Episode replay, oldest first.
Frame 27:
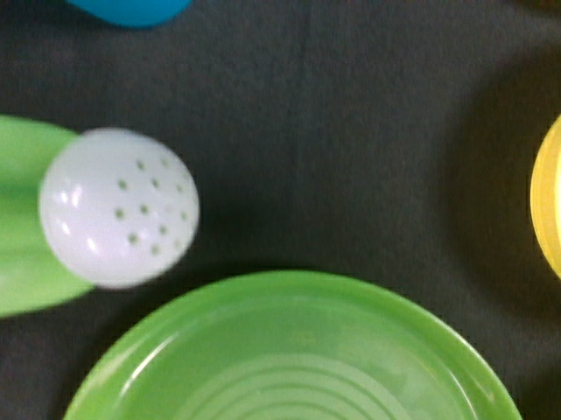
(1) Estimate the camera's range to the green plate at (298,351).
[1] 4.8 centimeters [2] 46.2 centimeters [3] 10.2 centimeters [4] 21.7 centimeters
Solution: 4
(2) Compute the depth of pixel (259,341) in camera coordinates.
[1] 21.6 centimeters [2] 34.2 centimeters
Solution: 1
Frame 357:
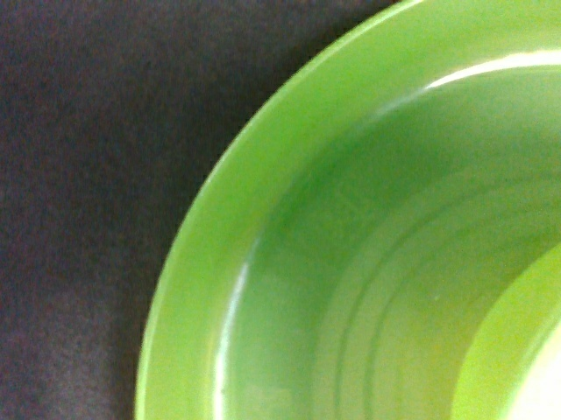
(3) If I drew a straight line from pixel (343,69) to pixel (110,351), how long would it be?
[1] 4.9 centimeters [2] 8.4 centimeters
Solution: 2
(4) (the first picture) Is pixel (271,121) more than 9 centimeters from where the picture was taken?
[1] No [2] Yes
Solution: 2
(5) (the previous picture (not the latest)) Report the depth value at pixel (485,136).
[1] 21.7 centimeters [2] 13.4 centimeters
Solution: 1
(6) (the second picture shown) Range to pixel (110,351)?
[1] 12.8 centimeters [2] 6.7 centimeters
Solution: 1
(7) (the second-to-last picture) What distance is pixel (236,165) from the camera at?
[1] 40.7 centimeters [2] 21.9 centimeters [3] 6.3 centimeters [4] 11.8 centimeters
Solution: 2
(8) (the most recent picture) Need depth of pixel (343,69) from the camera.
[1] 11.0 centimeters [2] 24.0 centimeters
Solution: 1
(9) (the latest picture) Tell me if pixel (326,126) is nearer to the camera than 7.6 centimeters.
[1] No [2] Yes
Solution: 1
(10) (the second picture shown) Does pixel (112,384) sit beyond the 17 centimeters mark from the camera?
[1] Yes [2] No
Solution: 2
